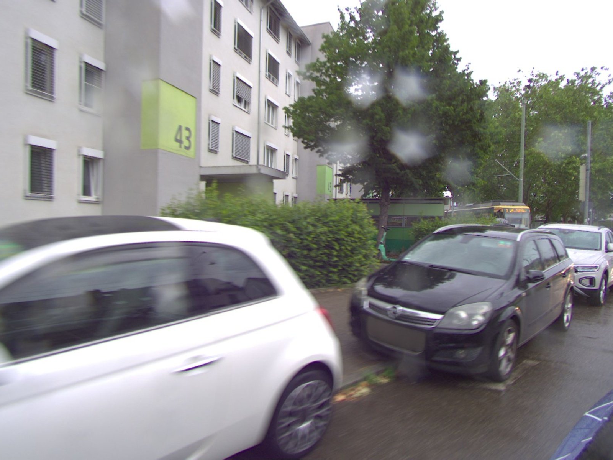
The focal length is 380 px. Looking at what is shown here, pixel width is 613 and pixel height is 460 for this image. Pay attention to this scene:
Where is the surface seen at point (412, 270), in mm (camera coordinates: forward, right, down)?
(4534, 1248, 452)

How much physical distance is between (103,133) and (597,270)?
43.6ft

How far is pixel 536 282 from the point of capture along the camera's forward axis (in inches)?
175

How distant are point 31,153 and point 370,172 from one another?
34.3ft

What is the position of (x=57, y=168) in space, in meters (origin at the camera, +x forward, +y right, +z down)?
(10.39, -6.99, -1.67)

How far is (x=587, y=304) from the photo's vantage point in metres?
7.85

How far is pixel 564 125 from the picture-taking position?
37.4 m

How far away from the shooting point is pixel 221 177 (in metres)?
14.2

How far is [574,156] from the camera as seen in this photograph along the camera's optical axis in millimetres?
33276

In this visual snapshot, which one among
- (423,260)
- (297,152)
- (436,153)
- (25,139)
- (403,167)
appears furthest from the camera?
(297,152)

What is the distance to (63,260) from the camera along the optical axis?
1.60 meters

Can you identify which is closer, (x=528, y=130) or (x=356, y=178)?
(x=356, y=178)

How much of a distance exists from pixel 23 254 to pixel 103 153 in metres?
11.7

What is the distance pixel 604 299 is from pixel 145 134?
12043mm

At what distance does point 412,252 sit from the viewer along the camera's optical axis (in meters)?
5.31

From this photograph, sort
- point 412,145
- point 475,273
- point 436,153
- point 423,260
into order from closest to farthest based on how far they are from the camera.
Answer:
point 475,273, point 423,260, point 436,153, point 412,145

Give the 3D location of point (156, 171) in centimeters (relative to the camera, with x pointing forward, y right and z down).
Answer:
(1109, -446, -168)

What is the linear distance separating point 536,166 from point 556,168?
5.11 feet

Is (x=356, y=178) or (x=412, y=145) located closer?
(x=356, y=178)

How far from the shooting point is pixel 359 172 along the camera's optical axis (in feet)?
43.4

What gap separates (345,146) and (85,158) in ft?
27.0

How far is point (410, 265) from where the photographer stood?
4.73 meters
